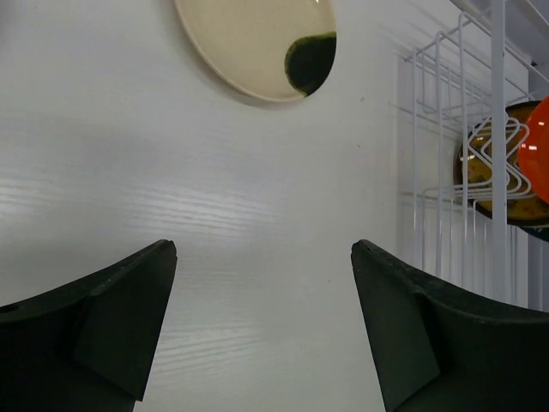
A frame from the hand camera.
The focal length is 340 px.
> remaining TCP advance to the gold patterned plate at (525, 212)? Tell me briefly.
Estimated 16.4 cm.
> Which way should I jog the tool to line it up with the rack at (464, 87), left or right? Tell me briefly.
I'm going with right.
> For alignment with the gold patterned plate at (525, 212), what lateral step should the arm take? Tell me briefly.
For the gold patterned plate at (525, 212): 30.1 cm right.
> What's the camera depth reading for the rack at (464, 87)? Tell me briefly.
The rack at (464, 87) sits about 46.0 cm away.
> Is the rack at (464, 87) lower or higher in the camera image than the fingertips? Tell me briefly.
The rack at (464, 87) is higher in the camera image.
